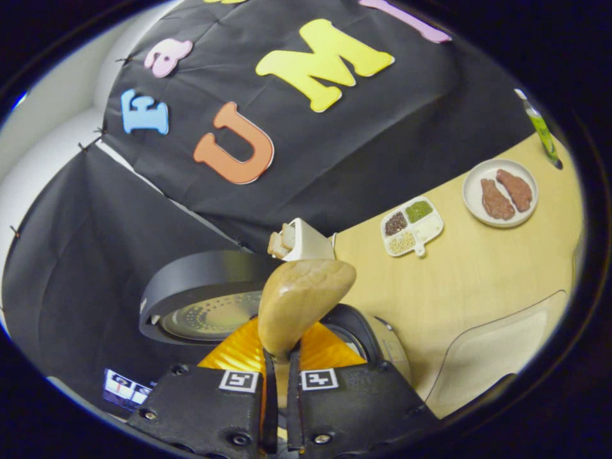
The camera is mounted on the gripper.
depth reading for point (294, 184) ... 70.6 cm
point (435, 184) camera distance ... 58.5 cm
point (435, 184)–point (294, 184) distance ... 50.2 cm
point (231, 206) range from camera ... 80.1 cm
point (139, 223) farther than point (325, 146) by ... 13.0 cm
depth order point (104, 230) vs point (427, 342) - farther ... Point (104, 230)
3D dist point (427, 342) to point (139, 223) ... 114.4 cm
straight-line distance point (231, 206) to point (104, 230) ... 79.5 cm
